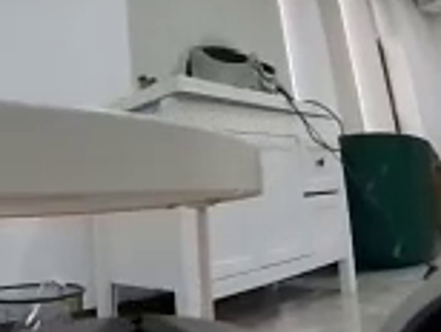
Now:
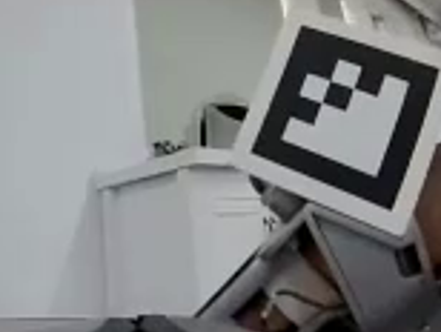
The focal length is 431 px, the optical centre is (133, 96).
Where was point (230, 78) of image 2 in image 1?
[218, 32]
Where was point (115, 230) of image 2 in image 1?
hidden
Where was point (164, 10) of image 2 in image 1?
out of view
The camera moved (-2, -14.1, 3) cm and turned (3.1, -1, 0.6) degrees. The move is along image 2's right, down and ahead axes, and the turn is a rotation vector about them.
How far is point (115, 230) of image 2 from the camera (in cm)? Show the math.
Match in image 1: hidden, so can't triangulate
Depth ≈ 149.4 cm
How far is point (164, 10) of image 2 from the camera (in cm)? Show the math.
Match in image 1: out of view, so can't triangulate
Depth ≈ 226.6 cm
